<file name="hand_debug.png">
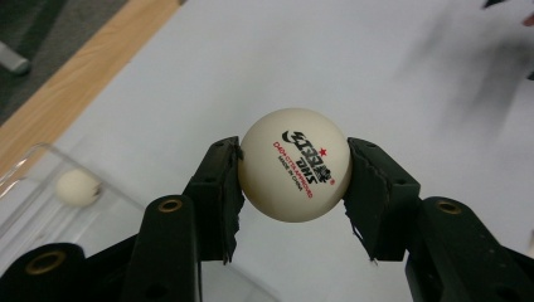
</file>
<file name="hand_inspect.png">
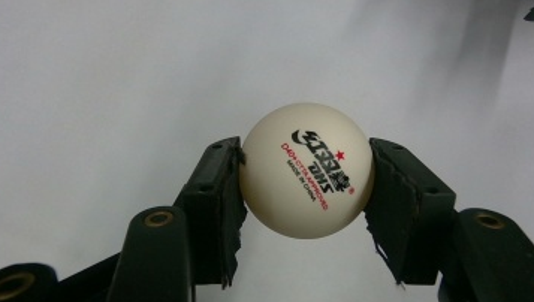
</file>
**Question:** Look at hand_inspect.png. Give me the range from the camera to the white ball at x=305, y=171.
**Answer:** The white ball at x=305, y=171 sits 74 millimetres from the camera.

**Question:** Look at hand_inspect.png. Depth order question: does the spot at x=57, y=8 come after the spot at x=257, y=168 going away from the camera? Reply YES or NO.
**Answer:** YES

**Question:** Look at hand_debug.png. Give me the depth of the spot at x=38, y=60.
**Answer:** Looking through the camera, the spot at x=38, y=60 is about 1148 millimetres away.

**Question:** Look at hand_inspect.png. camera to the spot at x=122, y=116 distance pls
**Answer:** In camera coordinates, the spot at x=122, y=116 has a depth of 259 millimetres.

